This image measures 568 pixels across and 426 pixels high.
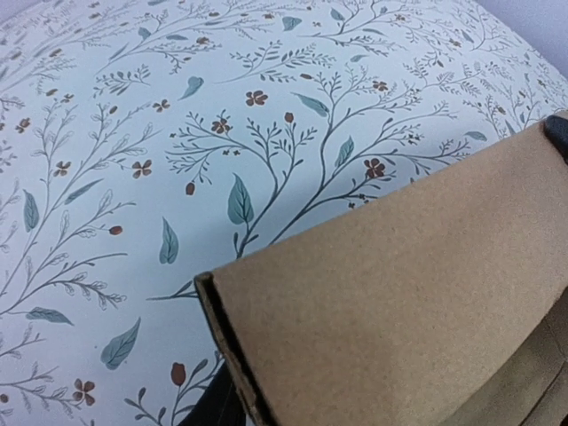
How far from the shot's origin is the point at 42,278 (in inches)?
5.28

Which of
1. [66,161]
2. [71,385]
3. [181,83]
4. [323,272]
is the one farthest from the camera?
[181,83]

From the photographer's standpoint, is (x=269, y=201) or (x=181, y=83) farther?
(x=181, y=83)

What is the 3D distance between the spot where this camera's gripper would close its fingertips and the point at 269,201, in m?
0.10

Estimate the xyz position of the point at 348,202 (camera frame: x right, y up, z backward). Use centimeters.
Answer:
(3.9, 0.3, -17.4)

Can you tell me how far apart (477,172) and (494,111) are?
23.3 centimetres

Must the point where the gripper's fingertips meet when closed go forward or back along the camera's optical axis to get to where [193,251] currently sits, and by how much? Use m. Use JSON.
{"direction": "forward", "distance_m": 0.060}

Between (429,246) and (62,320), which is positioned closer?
(429,246)

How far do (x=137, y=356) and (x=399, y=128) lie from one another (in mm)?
222

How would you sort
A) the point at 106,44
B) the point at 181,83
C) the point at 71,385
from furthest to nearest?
1. the point at 106,44
2. the point at 181,83
3. the point at 71,385

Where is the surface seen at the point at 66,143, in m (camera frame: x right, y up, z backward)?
(-0.154, 0.047, -0.176)

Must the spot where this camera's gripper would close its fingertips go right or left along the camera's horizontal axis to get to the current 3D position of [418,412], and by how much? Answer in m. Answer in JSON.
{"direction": "right", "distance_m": 0.028}

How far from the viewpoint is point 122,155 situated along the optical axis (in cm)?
17.5

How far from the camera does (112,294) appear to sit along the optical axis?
0.14m

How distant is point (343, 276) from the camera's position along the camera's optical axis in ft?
0.22

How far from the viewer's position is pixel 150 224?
157 mm

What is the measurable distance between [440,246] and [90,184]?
0.19 meters

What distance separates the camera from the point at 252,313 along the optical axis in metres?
0.06

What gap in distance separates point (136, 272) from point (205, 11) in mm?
265

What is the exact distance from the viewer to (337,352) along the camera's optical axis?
0.06m

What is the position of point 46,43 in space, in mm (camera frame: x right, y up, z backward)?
(-266, 187, -235)

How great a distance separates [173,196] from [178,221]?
1.6 cm

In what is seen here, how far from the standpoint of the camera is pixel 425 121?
0.21 metres

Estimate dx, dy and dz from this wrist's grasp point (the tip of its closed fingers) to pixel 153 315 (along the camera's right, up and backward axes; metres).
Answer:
(-0.064, -0.001, -0.043)

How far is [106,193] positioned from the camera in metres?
0.16

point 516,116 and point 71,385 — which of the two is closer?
point 71,385

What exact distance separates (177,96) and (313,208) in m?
0.13
